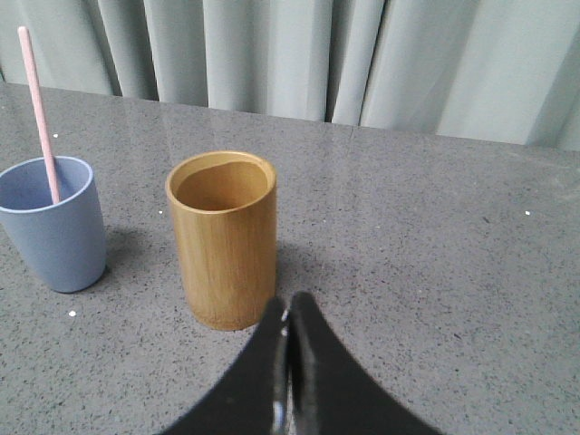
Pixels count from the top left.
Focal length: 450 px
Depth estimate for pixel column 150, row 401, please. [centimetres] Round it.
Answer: 33
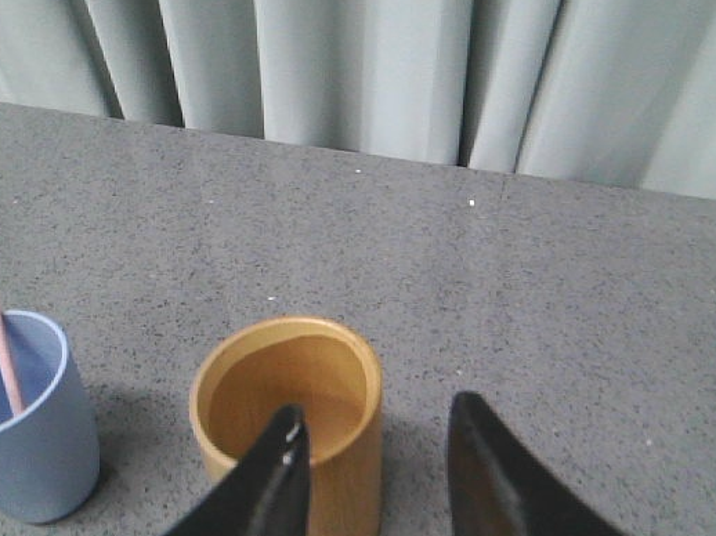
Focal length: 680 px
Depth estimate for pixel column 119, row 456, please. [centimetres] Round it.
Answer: 41
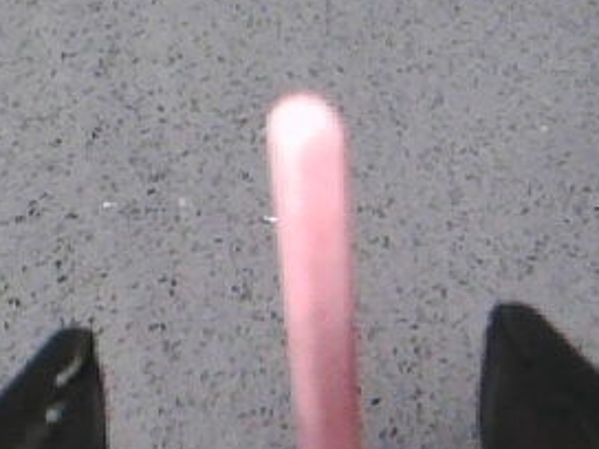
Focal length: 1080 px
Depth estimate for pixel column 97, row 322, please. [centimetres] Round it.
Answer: 32
